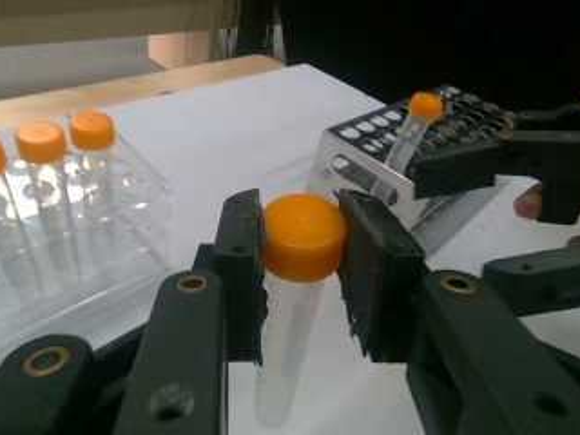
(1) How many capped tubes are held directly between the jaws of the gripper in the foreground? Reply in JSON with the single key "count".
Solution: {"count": 1}
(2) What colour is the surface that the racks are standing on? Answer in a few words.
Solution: White
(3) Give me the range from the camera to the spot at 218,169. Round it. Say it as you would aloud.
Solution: Thirty-nine centimetres.
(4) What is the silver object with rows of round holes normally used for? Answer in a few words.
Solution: Holding test tubes upright
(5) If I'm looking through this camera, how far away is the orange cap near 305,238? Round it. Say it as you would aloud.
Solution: Ten centimetres.
